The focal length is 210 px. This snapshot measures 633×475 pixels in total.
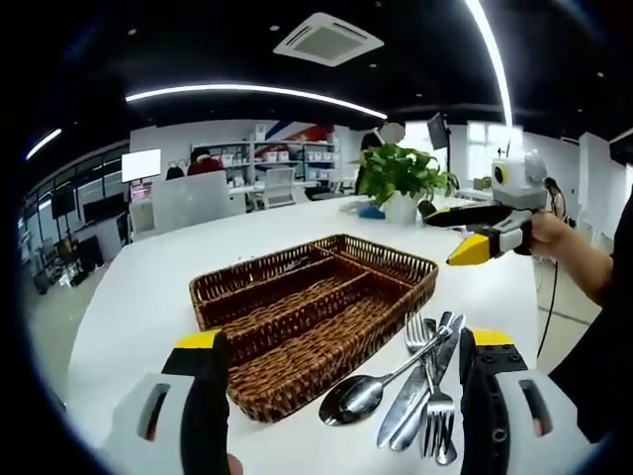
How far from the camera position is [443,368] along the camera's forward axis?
0.183 metres

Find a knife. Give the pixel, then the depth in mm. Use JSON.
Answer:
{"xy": [416, 401], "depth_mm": 152}

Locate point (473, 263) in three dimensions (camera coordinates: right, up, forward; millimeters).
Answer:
(134, -20, 173)

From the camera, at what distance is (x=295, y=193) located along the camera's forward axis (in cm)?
280.9

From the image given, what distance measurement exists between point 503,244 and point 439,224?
0.143 m

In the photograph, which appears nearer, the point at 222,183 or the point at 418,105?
the point at 222,183

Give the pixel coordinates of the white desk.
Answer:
(129, 296)

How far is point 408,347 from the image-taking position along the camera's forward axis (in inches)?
8.77

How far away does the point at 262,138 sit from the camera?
13.011 feet

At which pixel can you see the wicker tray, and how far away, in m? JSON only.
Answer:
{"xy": [316, 308], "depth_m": 0.258}

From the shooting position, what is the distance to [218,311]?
243 millimetres

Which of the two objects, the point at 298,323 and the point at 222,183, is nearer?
the point at 298,323

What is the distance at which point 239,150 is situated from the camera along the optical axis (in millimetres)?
3790

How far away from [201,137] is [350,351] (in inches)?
189.89

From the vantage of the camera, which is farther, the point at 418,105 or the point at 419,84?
the point at 418,105

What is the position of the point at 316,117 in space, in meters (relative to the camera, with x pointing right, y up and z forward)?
(-0.499, 3.047, 4.378)

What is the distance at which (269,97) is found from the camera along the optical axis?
3323 millimetres

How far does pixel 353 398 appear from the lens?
0.158 m

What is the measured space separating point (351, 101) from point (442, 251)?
4.466m

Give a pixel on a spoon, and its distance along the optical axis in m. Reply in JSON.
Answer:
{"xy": [361, 392], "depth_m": 0.164}

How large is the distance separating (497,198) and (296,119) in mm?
4963
